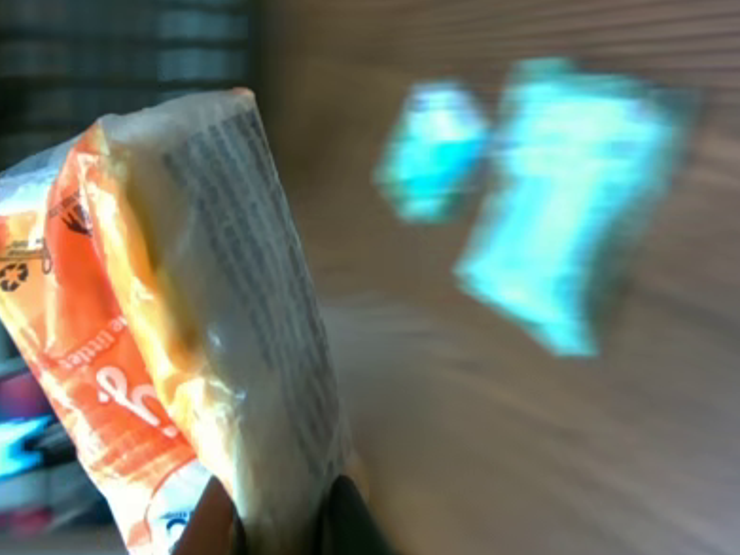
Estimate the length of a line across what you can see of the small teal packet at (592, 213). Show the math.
Physical span ~ 6.7 cm
Edge pixels: (500, 185), (643, 229)
Apparent span = sqrt((643 - 500)**2 + (229 - 185)**2) = 150 px
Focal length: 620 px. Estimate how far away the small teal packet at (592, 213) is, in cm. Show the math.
Distance from the camera = focal length * physical span / apparent span = 620 * 6.7 / 150 = 27.7 cm
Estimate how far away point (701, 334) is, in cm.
25.5
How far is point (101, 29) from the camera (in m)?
0.504
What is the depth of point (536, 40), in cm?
31.6
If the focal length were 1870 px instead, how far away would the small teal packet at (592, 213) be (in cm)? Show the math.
Distance from the camera = focal length * physical span / apparent span = 1870 * 6.7 / 150 = 83.5 cm
